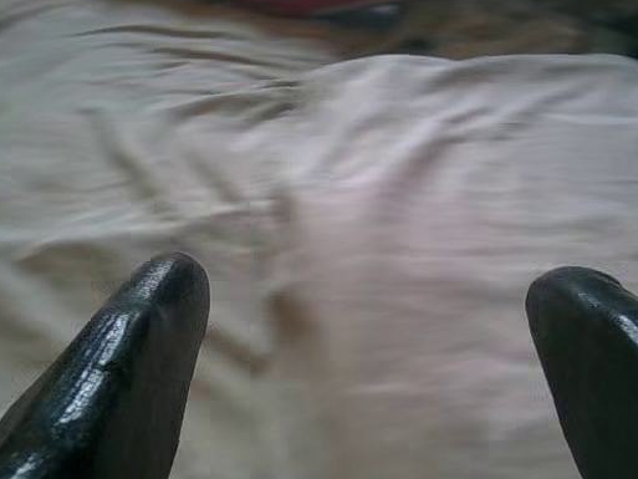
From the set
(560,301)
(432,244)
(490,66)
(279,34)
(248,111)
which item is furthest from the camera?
(279,34)

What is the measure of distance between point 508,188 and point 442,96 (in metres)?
0.161

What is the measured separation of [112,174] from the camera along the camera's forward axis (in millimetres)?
512

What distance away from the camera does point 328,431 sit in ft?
0.721

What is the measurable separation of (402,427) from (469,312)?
0.073m

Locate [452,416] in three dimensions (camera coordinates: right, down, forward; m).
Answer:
(0.058, 0.077, 0.212)

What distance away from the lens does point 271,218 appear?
45.9 centimetres

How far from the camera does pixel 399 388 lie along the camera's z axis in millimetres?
223

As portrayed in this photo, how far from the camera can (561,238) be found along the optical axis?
0.299 metres

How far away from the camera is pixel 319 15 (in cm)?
87.3

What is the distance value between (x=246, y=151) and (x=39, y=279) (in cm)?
25.9

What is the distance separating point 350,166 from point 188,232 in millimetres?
155

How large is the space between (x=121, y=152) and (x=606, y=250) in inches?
18.51

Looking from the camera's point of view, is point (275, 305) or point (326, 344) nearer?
point (326, 344)

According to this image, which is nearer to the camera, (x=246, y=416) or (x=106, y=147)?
(x=246, y=416)

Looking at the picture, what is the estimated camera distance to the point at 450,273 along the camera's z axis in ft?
0.903

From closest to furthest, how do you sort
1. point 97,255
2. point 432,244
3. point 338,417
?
1. point 338,417
2. point 432,244
3. point 97,255

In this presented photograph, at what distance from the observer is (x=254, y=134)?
60.2cm

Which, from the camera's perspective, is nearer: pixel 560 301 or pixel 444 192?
pixel 560 301

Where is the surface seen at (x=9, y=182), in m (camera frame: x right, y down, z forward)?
(-0.301, -0.055, 0.494)

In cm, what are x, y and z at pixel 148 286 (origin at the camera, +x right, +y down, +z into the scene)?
(-2.8, 0.8, 8.3)

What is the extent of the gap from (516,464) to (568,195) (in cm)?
20.6

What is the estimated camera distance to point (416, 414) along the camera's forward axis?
8.42 inches
